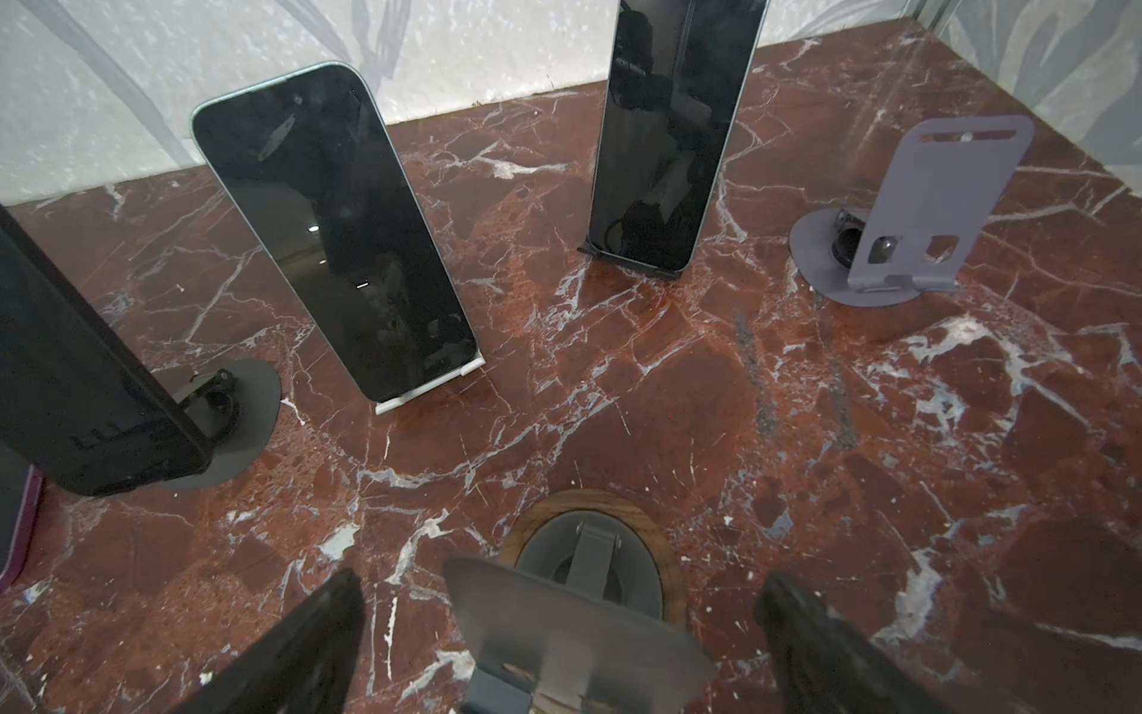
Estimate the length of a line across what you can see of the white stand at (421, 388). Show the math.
Actual size: about 6.8 cm
Edges: (375, 412), (483, 357)
Size in pixels = sqrt((483 - 375)^2 + (412 - 357)^2) = 121 px
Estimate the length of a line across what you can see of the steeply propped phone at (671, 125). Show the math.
Actual size: about 7.0 cm
Edges: (604, 107), (726, 141)
Size in pixels = sqrt((726 - 604)^2 + (141 - 107)^2) = 127 px
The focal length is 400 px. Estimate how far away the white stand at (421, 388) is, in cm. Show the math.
Distance from the camera = focal length * actual size / size in pixels = 400 * 6.8 / 121 = 22.5 cm
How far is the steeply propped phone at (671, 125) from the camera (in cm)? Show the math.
Distance from the camera = focal length * actual size / size in pixels = 400 * 7.0 / 127 = 22.0 cm
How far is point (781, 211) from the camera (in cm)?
30.5
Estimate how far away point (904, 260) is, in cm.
23.2
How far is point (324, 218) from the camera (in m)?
0.186
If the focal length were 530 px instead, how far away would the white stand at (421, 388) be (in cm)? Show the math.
Distance from the camera = focal length * actual size / size in pixels = 530 * 6.8 / 121 = 29.8 cm
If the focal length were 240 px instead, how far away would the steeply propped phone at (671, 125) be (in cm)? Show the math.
Distance from the camera = focal length * actual size / size in pixels = 240 * 7.0 / 127 = 13.2 cm
